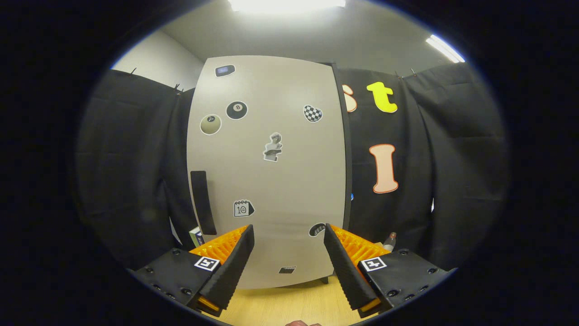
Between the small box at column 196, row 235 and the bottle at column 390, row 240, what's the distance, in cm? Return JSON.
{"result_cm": 82.2}

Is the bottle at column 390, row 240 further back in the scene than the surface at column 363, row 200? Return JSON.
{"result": false}

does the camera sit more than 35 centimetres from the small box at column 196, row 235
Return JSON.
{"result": true}

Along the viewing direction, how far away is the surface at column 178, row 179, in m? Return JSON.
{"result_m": 0.719}

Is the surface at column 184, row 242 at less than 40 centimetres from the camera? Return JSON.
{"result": false}

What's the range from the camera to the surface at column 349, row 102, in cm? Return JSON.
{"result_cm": 71.6}

